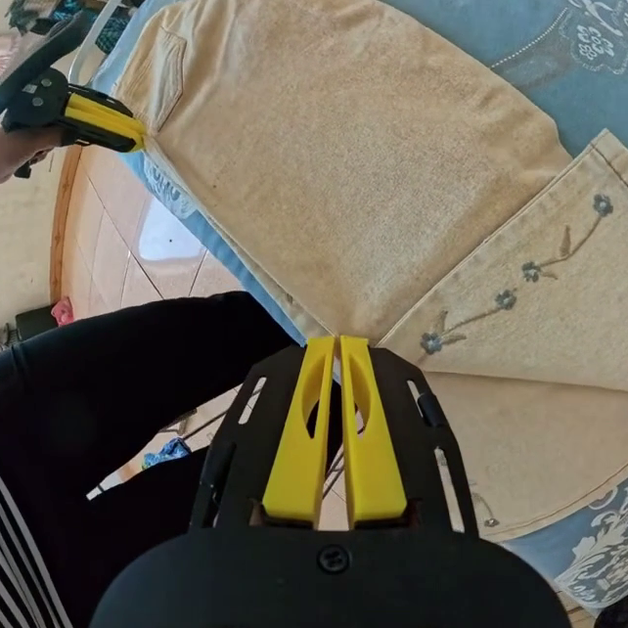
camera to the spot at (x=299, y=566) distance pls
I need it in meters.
0.038 meters.
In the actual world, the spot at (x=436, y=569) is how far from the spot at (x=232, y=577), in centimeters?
4.0 centimeters.
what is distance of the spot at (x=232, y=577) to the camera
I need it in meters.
0.036 meters.
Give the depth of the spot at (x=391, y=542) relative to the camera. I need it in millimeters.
41 millimeters.
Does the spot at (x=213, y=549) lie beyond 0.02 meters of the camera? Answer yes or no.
Yes.
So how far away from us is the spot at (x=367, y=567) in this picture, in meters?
0.037 meters.
